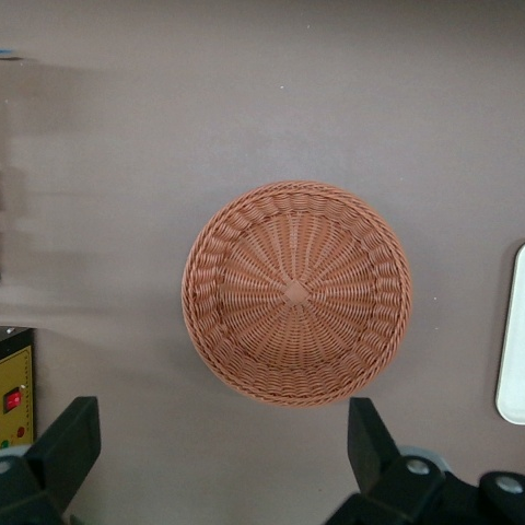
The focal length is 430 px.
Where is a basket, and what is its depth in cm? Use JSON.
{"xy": [298, 281], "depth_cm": 58.0}
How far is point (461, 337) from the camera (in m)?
0.593
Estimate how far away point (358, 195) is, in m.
0.578
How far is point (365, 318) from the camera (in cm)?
57.9
